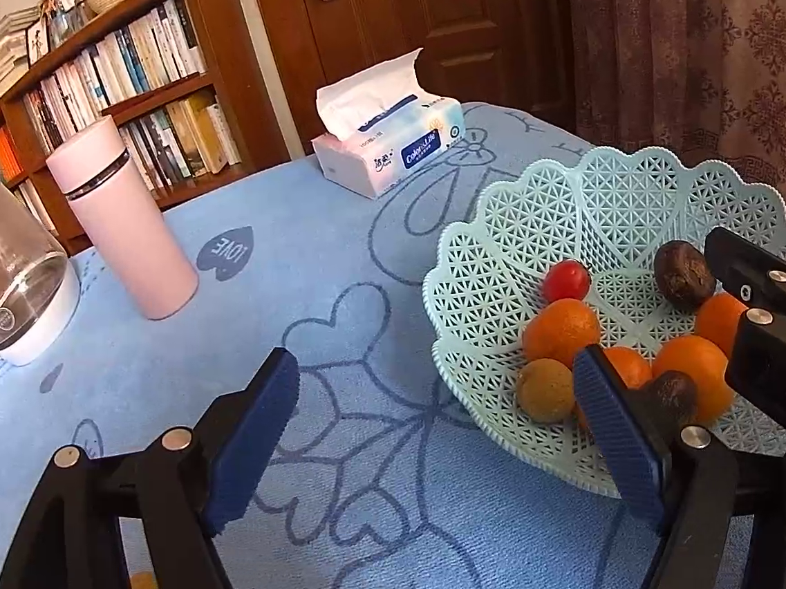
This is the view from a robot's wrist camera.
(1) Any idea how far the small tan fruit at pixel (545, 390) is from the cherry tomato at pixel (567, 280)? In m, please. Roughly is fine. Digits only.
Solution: 0.08
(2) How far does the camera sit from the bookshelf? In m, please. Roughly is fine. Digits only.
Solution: 0.85
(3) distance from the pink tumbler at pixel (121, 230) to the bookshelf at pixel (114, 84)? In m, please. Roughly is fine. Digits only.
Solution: 0.96
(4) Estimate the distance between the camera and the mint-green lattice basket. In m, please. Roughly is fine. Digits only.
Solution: 0.26
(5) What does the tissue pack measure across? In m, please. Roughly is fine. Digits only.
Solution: 0.13
